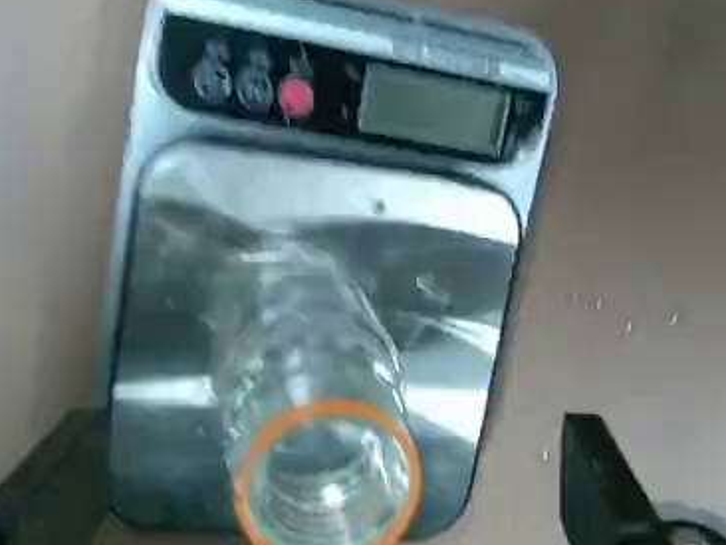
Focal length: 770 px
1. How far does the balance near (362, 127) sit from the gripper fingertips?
135mm
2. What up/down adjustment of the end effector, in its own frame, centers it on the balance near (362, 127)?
up: 53mm
